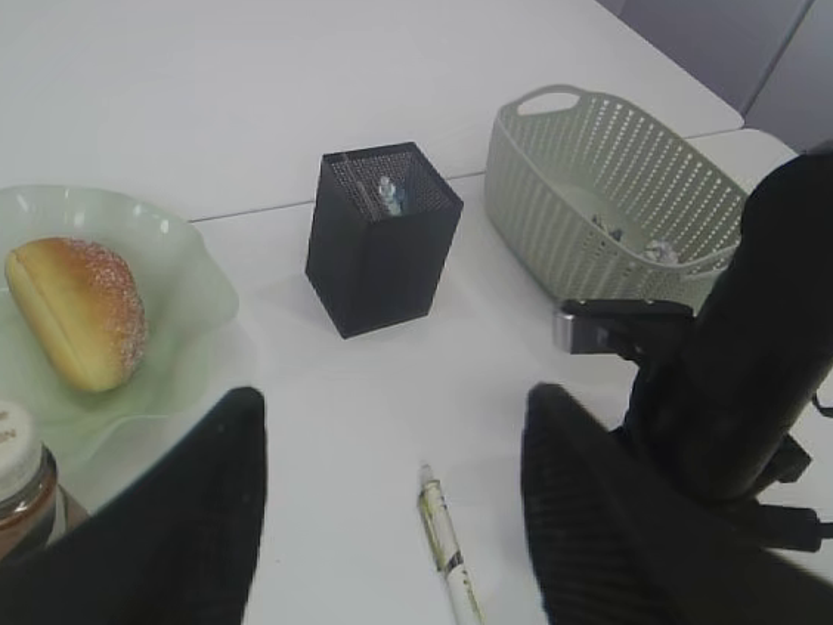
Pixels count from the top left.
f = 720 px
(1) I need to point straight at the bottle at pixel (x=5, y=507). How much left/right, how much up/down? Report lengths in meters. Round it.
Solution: left 0.13m / down 0.09m
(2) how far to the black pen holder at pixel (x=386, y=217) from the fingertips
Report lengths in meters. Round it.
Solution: 0.32m
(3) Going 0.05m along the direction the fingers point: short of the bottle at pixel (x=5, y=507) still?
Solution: yes
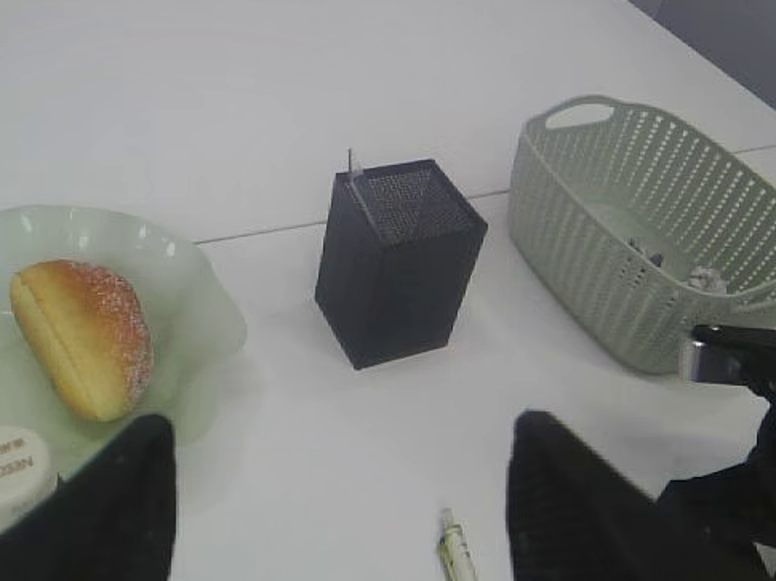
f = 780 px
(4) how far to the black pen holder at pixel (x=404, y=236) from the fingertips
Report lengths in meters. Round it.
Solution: 0.33m
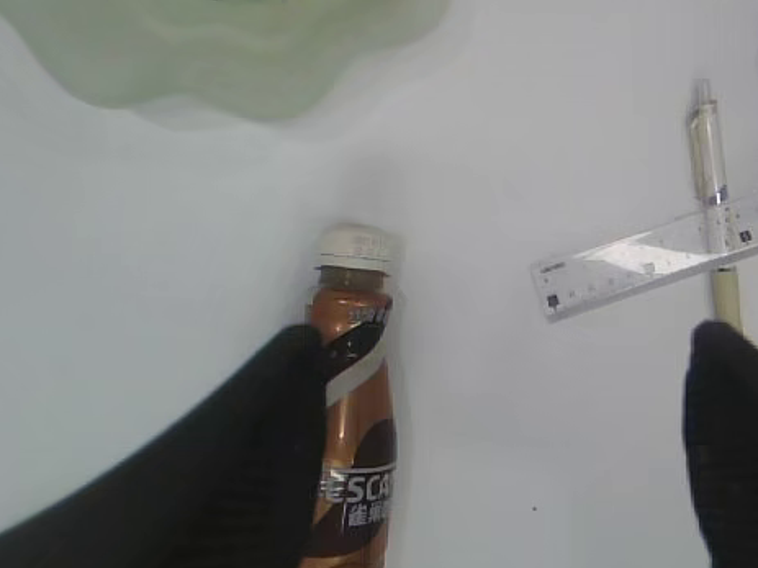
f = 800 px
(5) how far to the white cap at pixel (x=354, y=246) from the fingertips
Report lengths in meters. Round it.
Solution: 0.23m
